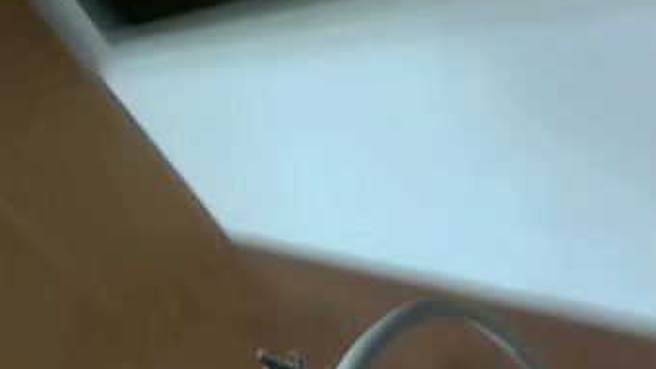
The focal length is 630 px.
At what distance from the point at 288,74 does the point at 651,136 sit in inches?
13.59

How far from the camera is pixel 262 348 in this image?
0.85 meters

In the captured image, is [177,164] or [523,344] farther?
[177,164]

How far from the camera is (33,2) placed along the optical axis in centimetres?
86.2

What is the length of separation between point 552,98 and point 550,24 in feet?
0.21

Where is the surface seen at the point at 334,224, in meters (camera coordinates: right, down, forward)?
(0.008, 0.052, 0.829)

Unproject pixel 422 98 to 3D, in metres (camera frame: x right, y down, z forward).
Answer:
(0.083, -0.076, 0.564)

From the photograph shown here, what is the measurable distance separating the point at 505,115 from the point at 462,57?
0.199ft

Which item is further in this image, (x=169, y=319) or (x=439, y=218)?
(x=169, y=319)

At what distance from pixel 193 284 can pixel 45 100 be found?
37.7 cm

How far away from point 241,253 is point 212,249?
6.6cm

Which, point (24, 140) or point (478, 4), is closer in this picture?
point (478, 4)

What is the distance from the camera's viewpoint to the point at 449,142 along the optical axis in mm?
584

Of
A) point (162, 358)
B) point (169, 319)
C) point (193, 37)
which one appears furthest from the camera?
point (169, 319)

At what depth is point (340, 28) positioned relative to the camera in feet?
1.86

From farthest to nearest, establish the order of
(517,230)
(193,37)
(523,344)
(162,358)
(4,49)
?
(162,358) → (4,49) → (193,37) → (523,344) → (517,230)

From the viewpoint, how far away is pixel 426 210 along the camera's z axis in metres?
0.68

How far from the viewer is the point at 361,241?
82.1cm

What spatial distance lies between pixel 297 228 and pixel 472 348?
1.043ft

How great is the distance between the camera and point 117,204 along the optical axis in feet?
3.18

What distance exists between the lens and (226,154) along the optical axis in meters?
0.87

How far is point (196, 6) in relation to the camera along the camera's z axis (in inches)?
30.71

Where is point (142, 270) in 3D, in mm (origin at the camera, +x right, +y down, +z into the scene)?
(-301, 140, 1006)
